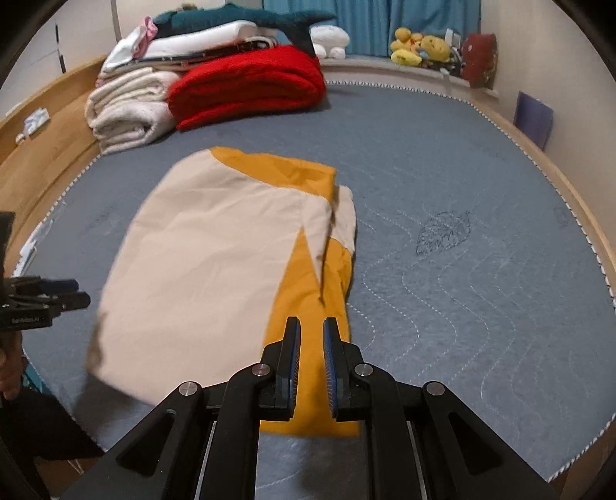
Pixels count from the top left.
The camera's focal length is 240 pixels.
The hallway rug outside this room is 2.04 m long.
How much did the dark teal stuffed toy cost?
The photo doesn't show what the toy cost, so I can't tell.

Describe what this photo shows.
A beige and orange-yellow cloth is spread over a large bed with a grey-blue cover, and black gripper fingers reach in from the bottom. Folded bedding is piled at the back left with a stuffed toy on top, and more toys sit near a blue curtain. Part of another black device and someone's hand can be seen at the left edge.

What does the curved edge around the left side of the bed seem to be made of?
Wood, by the look of it

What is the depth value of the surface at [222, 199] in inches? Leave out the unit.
11.9

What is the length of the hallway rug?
The hallway rug is 2.04 m long.

